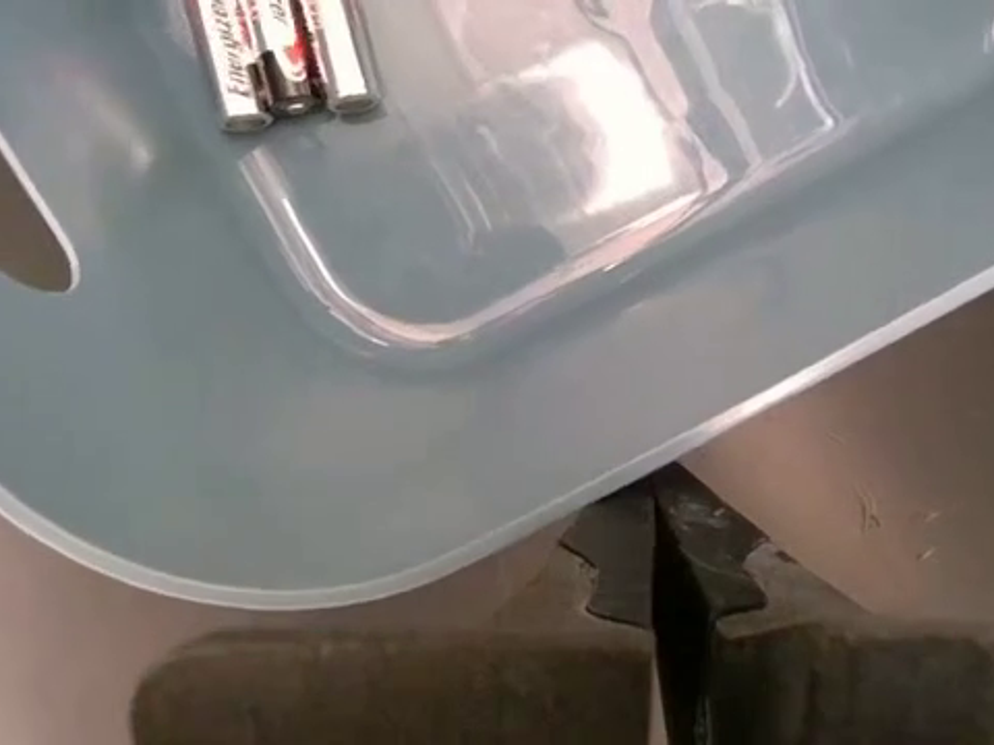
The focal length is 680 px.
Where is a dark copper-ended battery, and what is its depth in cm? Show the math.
Location: (284, 81)
Opposite edges: (259, 60), (308, 51)
Span in the image = sqrt((308 - 259)**2 + (60 - 51)**2) = 50 px
True span ~ 1.3 cm
Depth = focal length * true span / span in the image = 680 * 1.3 / 50 = 17.7 cm
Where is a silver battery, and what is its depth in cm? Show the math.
Location: (359, 92)
Opposite edges: (312, 60), (369, 47)
Span in the image = sqrt((369 - 312)**2 + (60 - 47)**2) = 58 px
True span ~ 1.5 cm
Depth = focal length * true span / span in the image = 680 * 1.5 / 58 = 17.6 cm
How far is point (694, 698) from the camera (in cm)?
7.3
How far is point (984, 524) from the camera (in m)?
0.212
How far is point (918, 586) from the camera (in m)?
0.210
